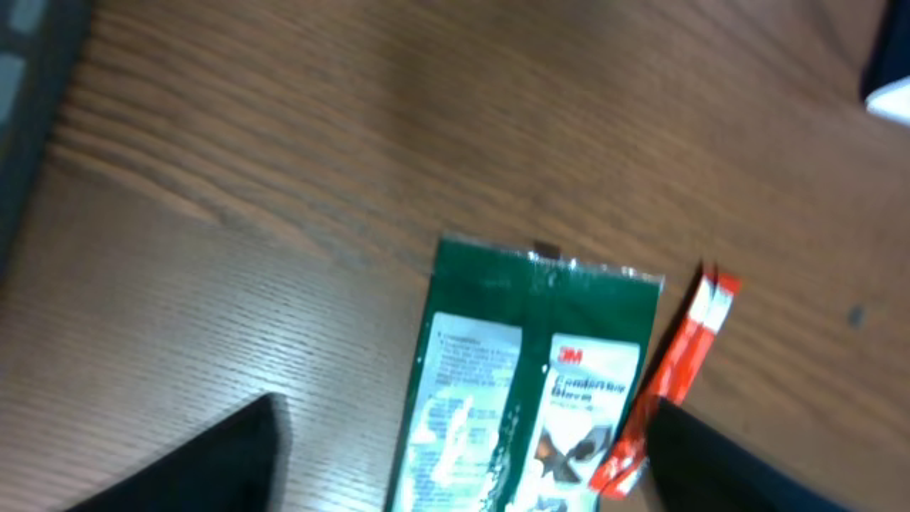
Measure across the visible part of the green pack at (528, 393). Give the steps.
True size ≈ 13.2 cm
Edges: (413, 371), (626, 413)
Size in the image = sqrt((626 - 413)^2 + (413 - 371)^2) = 217 px
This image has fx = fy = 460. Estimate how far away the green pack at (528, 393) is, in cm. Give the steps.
Distance from the camera = focal length * true size / size in the image = 460 * 13.2 / 217 = 28.0 cm
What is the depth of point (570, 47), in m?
0.253
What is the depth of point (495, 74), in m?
0.248
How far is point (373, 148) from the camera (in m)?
0.243
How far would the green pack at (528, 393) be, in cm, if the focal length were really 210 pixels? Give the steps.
Distance from the camera = focal length * true size / size in the image = 210 * 13.2 / 217 = 12.8 cm
